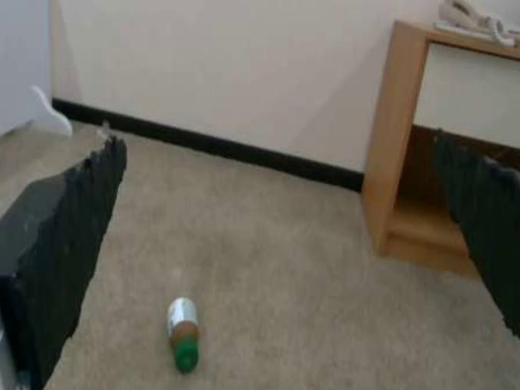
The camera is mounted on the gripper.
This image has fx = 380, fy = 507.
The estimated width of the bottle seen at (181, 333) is 5.1 cm.
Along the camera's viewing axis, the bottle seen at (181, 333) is 61.8 cm out.
